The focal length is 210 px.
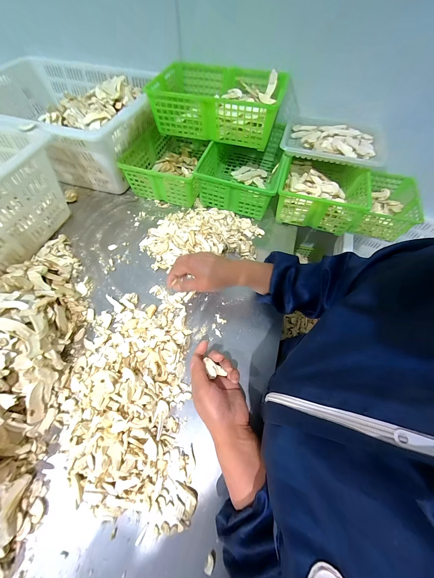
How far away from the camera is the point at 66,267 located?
0.511 m

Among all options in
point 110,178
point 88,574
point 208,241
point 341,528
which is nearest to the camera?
point 341,528

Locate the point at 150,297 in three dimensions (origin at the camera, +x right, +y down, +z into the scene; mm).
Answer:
(-150, 19, 483)

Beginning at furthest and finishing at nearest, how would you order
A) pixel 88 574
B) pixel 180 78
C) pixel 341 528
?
pixel 180 78 → pixel 88 574 → pixel 341 528

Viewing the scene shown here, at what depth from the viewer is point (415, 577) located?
0.388ft

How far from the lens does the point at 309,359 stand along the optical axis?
0.246m

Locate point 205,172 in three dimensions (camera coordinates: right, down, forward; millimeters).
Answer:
(-34, -348, 634)

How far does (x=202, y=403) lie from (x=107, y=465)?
173 millimetres

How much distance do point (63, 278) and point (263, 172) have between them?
64.1 cm

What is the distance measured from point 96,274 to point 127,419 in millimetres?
334

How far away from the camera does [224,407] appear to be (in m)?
0.315

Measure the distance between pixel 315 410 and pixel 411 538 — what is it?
84 millimetres

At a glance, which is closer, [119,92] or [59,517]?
[59,517]

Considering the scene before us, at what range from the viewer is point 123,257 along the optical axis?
0.537m

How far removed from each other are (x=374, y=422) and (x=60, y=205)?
28.75 inches

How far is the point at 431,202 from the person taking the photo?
0.740m

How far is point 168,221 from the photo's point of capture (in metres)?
0.575

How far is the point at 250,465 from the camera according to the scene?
282mm

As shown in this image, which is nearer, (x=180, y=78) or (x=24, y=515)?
(x=24, y=515)

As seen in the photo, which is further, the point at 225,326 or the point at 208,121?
the point at 208,121

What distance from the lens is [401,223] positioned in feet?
2.034

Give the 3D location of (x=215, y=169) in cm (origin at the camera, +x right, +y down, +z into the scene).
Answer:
(-0.5, -37.7, 66.8)

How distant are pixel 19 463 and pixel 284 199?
723 millimetres
